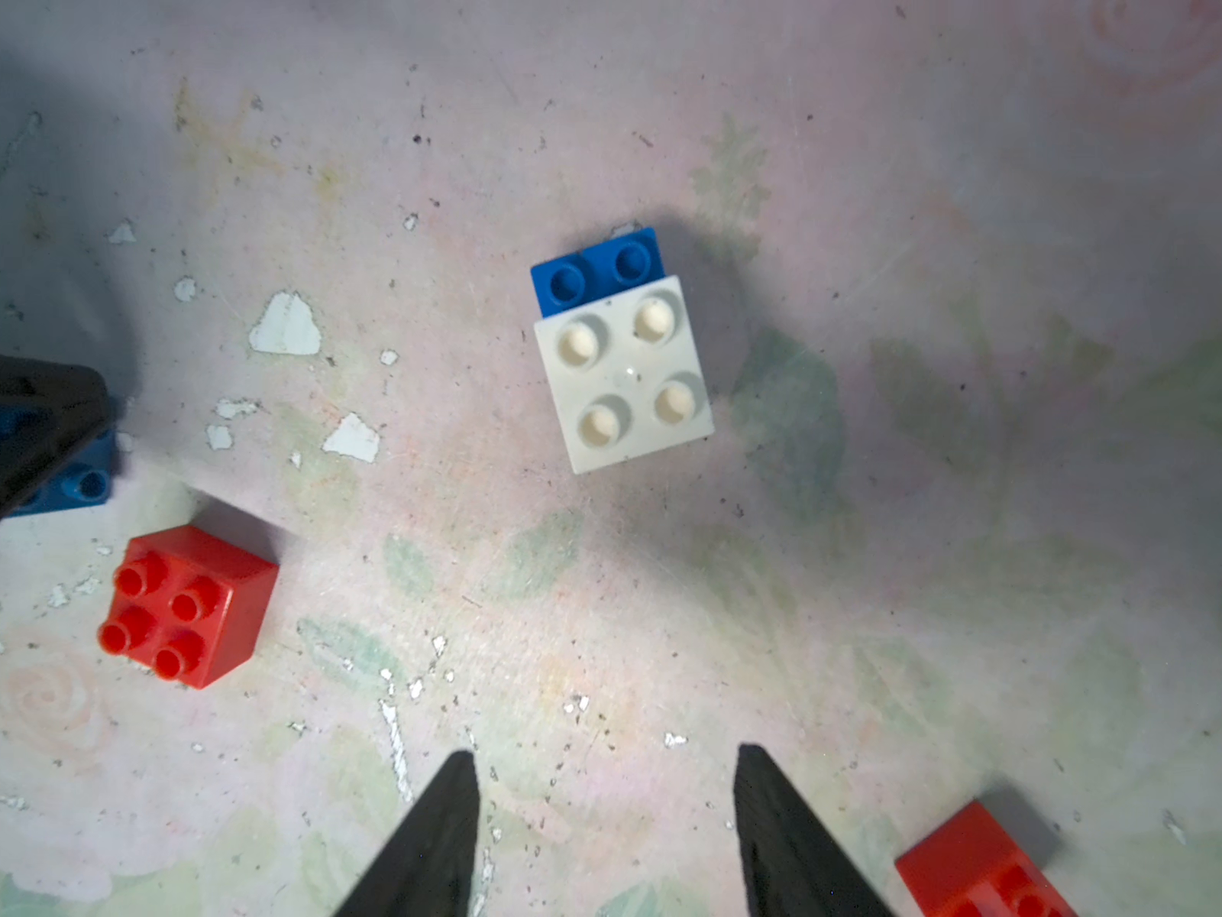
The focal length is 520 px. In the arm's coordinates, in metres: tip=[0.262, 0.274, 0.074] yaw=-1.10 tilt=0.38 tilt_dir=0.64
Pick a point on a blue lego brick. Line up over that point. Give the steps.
Blue lego brick: at (580, 278)
Spot straight below the gripper: (609, 630)
Gap right in the image ≈ -0.007 m
Gap up in the image ≈ 0.091 m
Image right, in the arm's axes = (cos(yaw), sin(yaw)) = (cos(-1.10), sin(-1.10)) = (0.454, -0.891)
Image up, in the arm's axes = (-sin(yaw), cos(yaw)) = (0.891, 0.454)
Move = gap right * image right + gap up * image up = -0.007 * (0.454, -0.891) + 0.091 * (0.891, 0.454) = (0.078, 0.048) m
Goal = tip + move = (0.262, 0.274) + (0.078, 0.048) = (0.340, 0.322) m
Length of the move = sqrt(0.078^2 + 0.048^2) = 0.092 m
Already lined up (within 0.02 m)? 0.092 >= 0.02, so no
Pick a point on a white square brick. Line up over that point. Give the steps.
White square brick: at (620, 354)
Spot straight below the gripper: (609, 630)
Gap right in the image ≈ 0.004 m
Gap up in the image ≈ 0.072 m
Image right, in the arm's axes = (cos(yaw), sin(yaw)) = (cos(-1.10), sin(-1.10)) = (0.454, -0.891)
Image up, in the arm's axes = (-sin(yaw), cos(yaw)) = (0.891, 0.454)
Move = gap right * image right + gap up * image up = 0.004 * (0.454, -0.891) + 0.072 * (0.891, 0.454) = (0.066, 0.029) m
Goal = tip + move = (0.262, 0.274) + (0.066, 0.029) = (0.328, 0.303) m
Length of the move = sqrt(0.066^2 + 0.029^2) = 0.072 m
Already lined up (within 0.02 m)? 0.072 >= 0.02, so no
